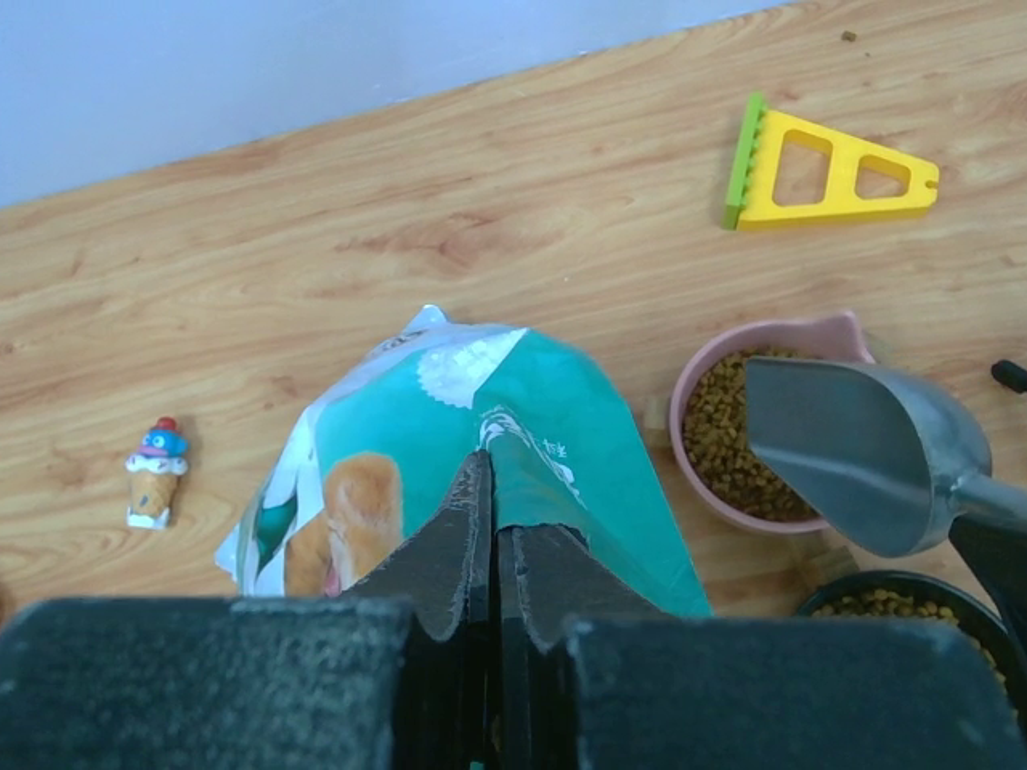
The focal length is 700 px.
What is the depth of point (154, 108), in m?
0.56
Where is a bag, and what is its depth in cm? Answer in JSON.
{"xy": [458, 389], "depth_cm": 18.2}
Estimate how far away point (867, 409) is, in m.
0.29
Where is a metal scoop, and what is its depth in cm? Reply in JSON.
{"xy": [865, 437], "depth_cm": 29.6}
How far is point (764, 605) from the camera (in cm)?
41.5
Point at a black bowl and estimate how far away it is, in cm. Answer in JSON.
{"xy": [912, 584], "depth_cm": 36.3}
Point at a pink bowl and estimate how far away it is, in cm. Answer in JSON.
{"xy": [827, 337], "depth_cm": 40.6}
